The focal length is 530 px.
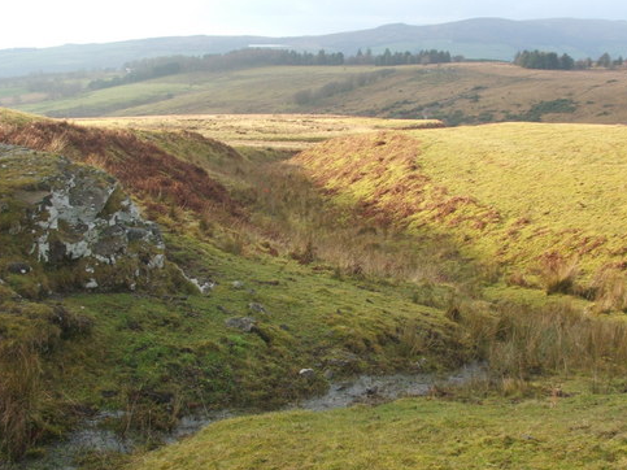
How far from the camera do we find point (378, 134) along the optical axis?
4024 centimetres

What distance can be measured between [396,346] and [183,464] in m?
5.75

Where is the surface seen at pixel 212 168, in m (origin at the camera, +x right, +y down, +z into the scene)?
(-6.42, -4.24, 33.61)

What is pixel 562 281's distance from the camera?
15.4 metres

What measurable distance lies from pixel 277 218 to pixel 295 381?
658 inches

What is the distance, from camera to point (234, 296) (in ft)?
35.8

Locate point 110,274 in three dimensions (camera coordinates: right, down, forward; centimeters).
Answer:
(-362, 71, 948)

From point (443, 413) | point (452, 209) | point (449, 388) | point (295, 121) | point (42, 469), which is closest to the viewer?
point (42, 469)

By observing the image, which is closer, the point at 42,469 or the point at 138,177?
the point at 42,469

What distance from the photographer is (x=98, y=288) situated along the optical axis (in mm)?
9201

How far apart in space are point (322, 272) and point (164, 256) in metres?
5.53

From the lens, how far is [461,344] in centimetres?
1095

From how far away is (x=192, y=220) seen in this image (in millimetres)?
17010

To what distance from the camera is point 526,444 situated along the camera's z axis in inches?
212

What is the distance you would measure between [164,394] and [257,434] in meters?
1.79

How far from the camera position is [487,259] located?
19416 mm

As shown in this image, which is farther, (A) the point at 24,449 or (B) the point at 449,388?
(B) the point at 449,388

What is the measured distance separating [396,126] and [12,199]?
62104mm

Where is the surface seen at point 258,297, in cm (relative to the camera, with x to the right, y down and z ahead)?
(-115, 133, 1121)

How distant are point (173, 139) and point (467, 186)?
1968cm

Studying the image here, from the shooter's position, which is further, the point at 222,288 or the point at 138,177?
the point at 138,177

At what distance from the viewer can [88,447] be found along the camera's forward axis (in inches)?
241

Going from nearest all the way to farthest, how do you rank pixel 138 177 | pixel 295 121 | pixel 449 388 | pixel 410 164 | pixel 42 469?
pixel 42 469, pixel 449 388, pixel 138 177, pixel 410 164, pixel 295 121
